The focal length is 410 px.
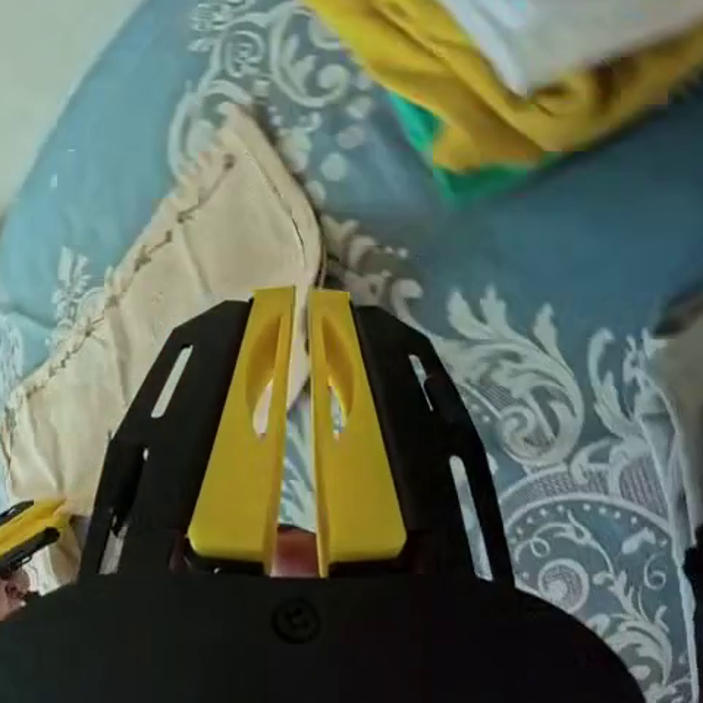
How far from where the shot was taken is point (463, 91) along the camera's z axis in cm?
9.5

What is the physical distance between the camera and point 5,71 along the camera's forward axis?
40.9 cm

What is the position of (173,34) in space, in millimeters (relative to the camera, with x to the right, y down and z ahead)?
(-202, -372, 363)

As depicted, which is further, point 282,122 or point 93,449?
point 93,449

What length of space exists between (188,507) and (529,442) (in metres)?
0.187

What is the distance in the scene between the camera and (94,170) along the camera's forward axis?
0.448 meters

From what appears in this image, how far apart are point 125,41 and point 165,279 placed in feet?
1.327

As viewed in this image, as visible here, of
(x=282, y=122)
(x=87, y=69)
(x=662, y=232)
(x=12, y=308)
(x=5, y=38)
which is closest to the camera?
(x=662, y=232)

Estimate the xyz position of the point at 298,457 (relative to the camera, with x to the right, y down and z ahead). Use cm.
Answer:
(-3.5, 7.3, 28.1)

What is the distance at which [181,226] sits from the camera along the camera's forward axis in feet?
1.141

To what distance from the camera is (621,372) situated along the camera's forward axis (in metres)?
0.182

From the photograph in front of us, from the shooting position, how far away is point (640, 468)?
17.7 centimetres

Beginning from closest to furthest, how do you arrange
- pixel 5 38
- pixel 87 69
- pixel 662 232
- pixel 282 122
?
pixel 662 232, pixel 282 122, pixel 5 38, pixel 87 69

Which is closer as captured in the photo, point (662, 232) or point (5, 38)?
point (662, 232)

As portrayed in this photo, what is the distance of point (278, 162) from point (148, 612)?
0.985ft

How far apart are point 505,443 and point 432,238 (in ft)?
0.395

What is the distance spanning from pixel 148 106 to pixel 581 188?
1.478ft

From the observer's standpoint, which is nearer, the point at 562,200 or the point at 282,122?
the point at 562,200

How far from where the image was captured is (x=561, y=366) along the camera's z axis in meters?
0.198

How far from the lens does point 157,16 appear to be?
385 millimetres

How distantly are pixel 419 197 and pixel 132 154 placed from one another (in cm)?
36.2

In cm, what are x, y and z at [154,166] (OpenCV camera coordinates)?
(-20.6, -19.4, 37.4)

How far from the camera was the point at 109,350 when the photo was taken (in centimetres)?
42.4
